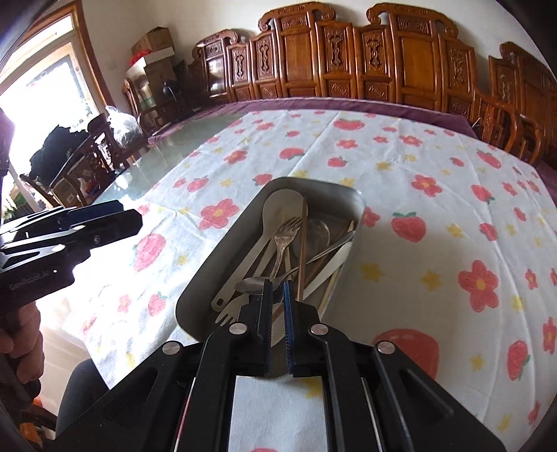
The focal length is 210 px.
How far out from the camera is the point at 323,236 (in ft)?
0.782

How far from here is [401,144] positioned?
0.369 metres

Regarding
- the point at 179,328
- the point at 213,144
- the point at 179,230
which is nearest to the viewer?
the point at 179,328

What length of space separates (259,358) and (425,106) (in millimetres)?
1285

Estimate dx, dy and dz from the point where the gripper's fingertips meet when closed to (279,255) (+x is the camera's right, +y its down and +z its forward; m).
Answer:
(0.001, -0.014, 0.105)

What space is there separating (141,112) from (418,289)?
6.411ft

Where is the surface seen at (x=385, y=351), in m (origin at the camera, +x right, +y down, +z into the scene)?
(0.039, 0.042, 0.062)

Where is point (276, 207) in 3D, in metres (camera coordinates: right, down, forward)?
(0.000, -0.035, 0.270)

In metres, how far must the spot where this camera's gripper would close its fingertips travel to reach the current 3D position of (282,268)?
0.099

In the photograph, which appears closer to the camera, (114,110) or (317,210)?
(317,210)

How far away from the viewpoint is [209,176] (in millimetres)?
418

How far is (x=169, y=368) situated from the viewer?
0.054 m

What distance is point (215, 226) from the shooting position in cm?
31.2

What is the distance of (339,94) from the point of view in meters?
1.008

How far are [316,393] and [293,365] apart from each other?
12.6 centimetres

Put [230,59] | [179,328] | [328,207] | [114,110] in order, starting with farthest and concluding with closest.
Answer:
1. [114,110]
2. [230,59]
3. [328,207]
4. [179,328]

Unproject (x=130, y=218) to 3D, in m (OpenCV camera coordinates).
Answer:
(-0.100, -0.011, 0.121)

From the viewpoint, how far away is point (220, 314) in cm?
20.0

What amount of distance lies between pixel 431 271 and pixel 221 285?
23.7 cm

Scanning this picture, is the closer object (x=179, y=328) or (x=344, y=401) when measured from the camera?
(x=344, y=401)

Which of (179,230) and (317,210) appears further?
(179,230)

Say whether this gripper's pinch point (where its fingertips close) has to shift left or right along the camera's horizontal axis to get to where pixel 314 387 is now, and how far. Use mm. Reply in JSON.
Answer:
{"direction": "right", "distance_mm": 31}

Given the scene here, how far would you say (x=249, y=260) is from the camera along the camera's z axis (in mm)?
228

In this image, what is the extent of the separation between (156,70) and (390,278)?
6.894 feet

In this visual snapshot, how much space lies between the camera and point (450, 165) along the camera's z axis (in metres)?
0.301

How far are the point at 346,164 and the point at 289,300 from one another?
12.46 inches

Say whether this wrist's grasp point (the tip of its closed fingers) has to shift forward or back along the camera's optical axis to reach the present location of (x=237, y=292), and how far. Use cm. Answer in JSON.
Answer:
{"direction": "forward", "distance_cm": 9.3}
